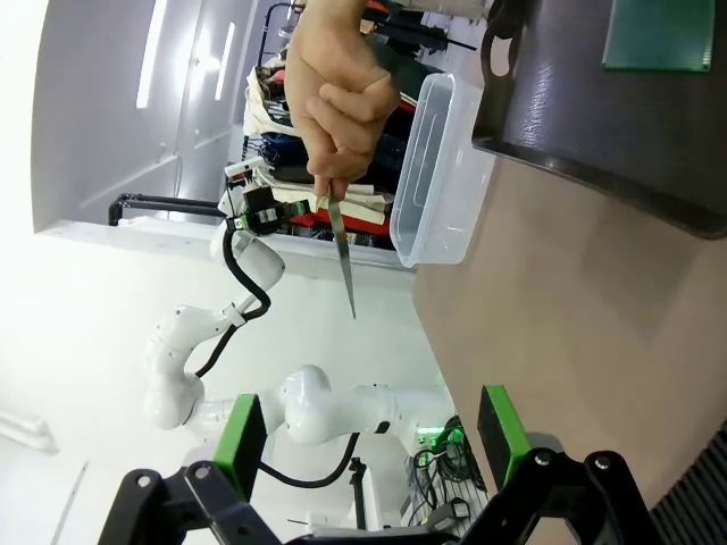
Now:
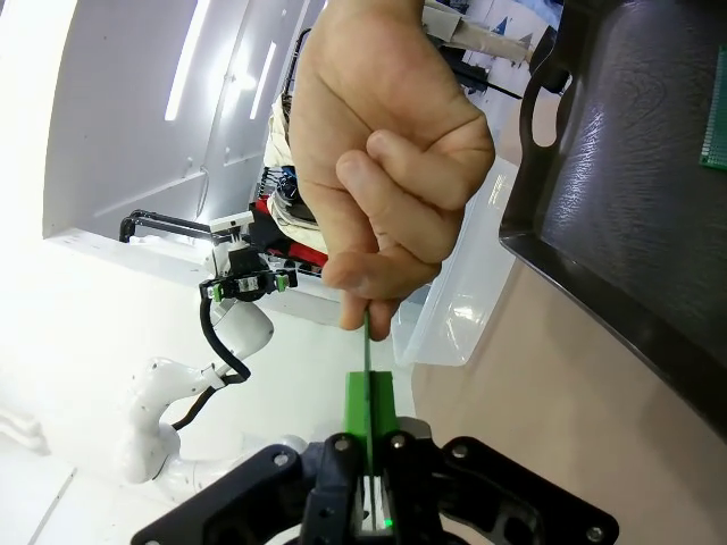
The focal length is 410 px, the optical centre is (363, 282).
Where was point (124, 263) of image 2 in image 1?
[119, 245]
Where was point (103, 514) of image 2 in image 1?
hidden
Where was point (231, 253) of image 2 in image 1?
[246, 194]
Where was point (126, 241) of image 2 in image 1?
[116, 224]
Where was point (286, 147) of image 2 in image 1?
[265, 113]
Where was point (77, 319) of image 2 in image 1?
[76, 307]
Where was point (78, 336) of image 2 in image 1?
[78, 324]
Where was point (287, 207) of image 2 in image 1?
[271, 170]
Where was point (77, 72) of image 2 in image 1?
[54, 67]
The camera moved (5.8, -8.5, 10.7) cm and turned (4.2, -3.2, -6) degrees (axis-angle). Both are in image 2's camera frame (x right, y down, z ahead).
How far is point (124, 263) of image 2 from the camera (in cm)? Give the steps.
Same point in image 1: (119, 245)
Lens distortion: too large to triangulate
Depth: about 177.2 cm
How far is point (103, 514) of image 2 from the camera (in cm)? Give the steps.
Same point in image 1: hidden, so can't triangulate
Depth: about 221.3 cm
